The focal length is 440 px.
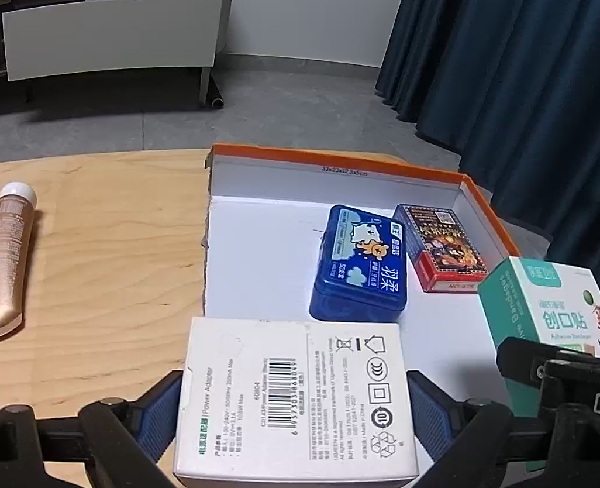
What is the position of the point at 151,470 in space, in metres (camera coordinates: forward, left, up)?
(0.069, 0.027, -0.041)

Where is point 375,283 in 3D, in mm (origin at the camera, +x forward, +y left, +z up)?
(269, -47, -24)

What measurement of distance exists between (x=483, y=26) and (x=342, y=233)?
1268 millimetres

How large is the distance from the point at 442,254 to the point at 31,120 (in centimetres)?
132.8

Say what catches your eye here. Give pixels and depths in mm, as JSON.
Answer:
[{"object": "orange-rimmed white tray", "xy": [264, 226], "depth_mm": 345}, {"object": "blue tin", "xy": [361, 267], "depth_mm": 279}, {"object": "red card box", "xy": [442, 246], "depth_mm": 339}, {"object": "low white cabinet", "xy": [111, 33], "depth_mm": 1002}, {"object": "white power-adapter box", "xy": [296, 401], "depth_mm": 131}, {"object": "bandage box", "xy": [553, 313], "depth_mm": 178}]

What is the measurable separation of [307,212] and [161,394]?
260 millimetres

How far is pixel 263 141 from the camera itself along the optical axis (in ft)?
4.149

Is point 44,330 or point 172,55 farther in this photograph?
point 172,55

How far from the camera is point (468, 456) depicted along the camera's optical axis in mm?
73

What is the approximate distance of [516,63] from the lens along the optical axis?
1091 millimetres

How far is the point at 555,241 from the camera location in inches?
42.26

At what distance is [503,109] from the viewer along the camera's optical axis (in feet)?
3.873

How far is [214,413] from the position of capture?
0.126m

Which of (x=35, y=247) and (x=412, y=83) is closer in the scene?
(x=35, y=247)

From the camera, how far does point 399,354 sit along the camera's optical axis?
5.73 inches

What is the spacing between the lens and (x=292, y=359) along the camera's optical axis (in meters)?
0.141

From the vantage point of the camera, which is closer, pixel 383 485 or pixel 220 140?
pixel 383 485

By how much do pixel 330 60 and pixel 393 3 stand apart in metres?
0.373
